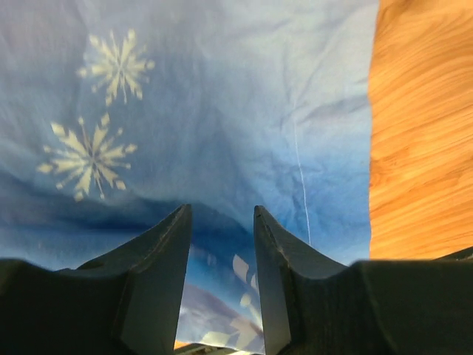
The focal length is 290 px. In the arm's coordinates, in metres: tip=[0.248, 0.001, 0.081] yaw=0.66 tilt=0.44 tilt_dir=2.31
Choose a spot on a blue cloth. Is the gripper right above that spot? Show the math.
Blue cloth: pixel (143, 107)
Going straight down, the gripper lands at: (228, 166)
Offset right in the image ≈ -0.055 m
Offset up in the image ≈ 0.042 m
Image right, in the arm's axes = (cos(yaw), sin(yaw)) = (cos(0.66), sin(0.66)) = (0.790, 0.613)
Image up, in the arm's axes = (-sin(yaw), cos(yaw)) = (-0.613, 0.790)
Move = offset right × image right + offset up × image up = -0.055 × (0.790, 0.613) + 0.042 × (-0.613, 0.790) = (-0.069, -0.001) m
Target = tip + move = (0.248, 0.001) + (-0.069, -0.001) = (0.179, 0.000) m
Distance to move = √((-0.069)² + (-0.001)²) = 0.069 m
Lined up (within 0.02 m)? 0.069 ≥ 0.02, so no
